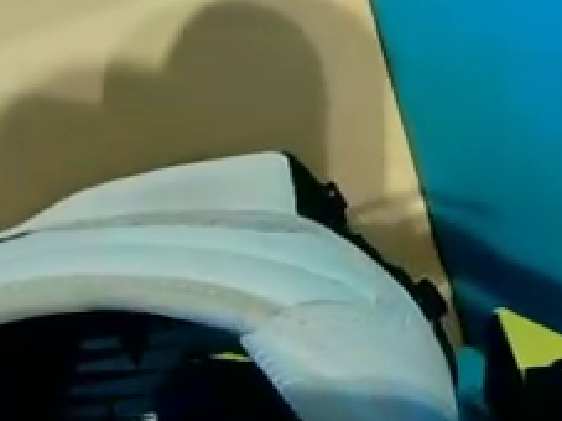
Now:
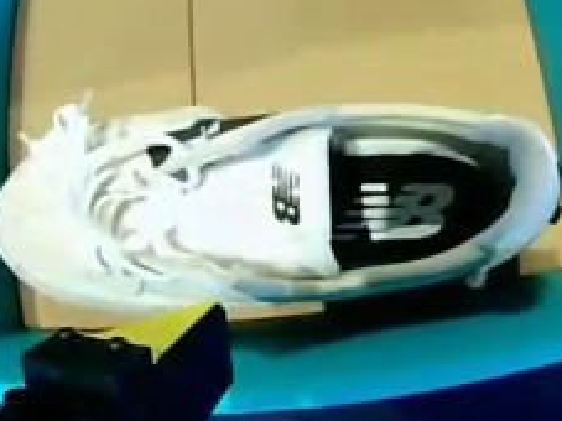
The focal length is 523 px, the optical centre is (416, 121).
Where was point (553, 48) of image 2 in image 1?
[403, 0]
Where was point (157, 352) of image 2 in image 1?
on the gripper
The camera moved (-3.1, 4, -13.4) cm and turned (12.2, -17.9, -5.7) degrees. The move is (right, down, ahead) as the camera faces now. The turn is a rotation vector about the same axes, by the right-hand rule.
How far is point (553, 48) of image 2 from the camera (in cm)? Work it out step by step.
In image 1: (403, 0)
Lens distortion: small
Corrected for the turn = (403, 0) rotated by (-12.2, 17.9, 5.7) degrees = (576, 119)
Parallax in y = 119 - 48 = 71 px
Pixels from centre = 119 - 121 = -2 px
Depth = (focal length · move down - pixels from centre · move ahead) / parallax = (523 · 4 - (-2) · (-13.4)) / 71 = (2092 - 26.8) / 71 = 2065.2 / 71 = 29.1 cm
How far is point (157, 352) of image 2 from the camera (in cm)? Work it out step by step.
In image 1: it moves with the camera, so can't triangulate
Depth by eye ≈ 7.6 cm
